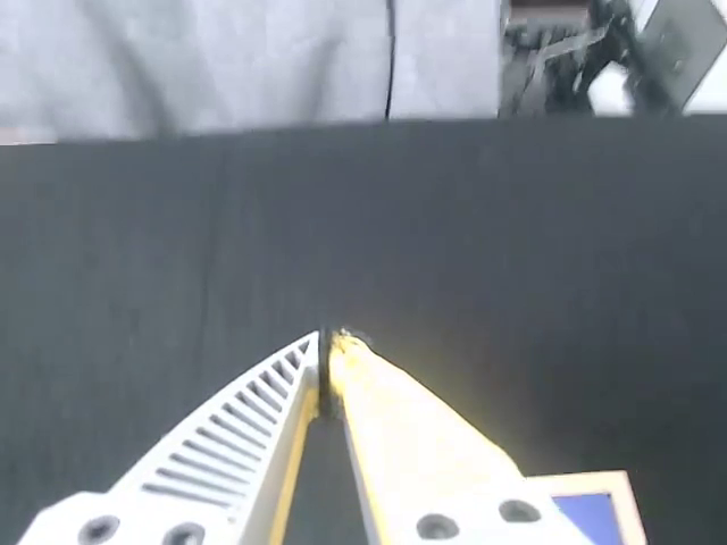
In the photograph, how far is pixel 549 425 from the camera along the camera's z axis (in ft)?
0.905

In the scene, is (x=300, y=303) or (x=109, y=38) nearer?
(x=300, y=303)

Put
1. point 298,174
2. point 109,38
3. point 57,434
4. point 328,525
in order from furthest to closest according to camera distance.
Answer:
point 109,38 → point 298,174 → point 57,434 → point 328,525

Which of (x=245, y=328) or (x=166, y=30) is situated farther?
(x=166, y=30)

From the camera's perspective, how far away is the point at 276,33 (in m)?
0.541

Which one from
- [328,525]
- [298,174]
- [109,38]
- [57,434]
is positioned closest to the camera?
[328,525]

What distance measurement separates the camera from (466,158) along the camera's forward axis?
0.374 meters

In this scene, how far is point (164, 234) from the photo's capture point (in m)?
0.356

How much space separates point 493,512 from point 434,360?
22.9 centimetres

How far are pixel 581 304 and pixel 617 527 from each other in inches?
4.72

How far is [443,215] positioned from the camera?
349mm

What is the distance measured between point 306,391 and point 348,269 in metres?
0.222

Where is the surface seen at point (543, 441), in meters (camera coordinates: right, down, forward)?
(0.101, 0.092, 0.272)

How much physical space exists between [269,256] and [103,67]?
0.357 meters

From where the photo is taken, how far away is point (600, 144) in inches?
14.64

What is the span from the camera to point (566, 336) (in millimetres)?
300

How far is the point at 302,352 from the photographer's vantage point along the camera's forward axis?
12.2 cm

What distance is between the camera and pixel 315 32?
21.44 inches

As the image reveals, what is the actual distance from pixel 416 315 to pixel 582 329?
0.096 meters

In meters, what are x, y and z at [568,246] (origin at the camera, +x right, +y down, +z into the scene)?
(0.139, -0.012, 0.331)

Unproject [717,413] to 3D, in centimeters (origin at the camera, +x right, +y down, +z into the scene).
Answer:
(19.4, 7.8, 27.3)

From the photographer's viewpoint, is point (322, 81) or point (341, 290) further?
point (322, 81)

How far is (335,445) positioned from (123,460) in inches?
4.52
